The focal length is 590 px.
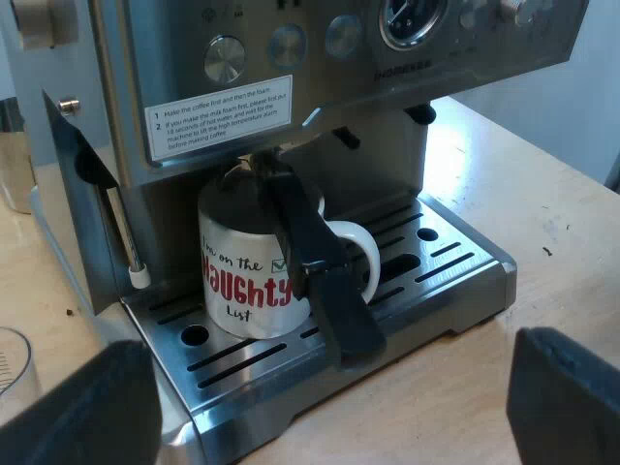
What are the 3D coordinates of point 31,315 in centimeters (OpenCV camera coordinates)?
(-23.2, 5.5, 48.1)

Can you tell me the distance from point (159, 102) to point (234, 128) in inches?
1.52

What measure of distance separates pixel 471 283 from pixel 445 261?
0.094 ft

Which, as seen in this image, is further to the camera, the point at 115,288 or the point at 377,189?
the point at 377,189

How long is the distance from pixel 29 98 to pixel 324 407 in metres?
0.288

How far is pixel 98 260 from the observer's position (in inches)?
15.75

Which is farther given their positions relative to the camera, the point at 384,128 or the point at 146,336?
the point at 384,128

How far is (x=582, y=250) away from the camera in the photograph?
23.67 inches

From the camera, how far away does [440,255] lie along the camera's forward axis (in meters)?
0.489

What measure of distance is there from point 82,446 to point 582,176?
2.373ft

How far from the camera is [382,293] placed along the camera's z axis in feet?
1.479

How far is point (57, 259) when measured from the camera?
47.0 cm

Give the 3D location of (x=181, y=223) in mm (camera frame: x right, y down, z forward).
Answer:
(-95, -17, 410)

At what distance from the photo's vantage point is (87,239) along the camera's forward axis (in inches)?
15.29

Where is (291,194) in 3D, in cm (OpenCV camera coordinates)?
(-1.3, -2.7, 29.6)

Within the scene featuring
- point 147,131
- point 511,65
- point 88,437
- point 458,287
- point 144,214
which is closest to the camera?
point 88,437

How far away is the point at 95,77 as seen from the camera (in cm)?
22.4

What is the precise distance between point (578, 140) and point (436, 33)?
4.224 feet

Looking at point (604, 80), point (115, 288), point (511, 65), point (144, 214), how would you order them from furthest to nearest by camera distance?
point (604, 80) > point (115, 288) > point (144, 214) > point (511, 65)

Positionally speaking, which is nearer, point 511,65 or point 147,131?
point 147,131

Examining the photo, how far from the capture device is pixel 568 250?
59.9 centimetres

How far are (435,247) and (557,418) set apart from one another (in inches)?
15.81

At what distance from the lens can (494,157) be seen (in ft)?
2.388
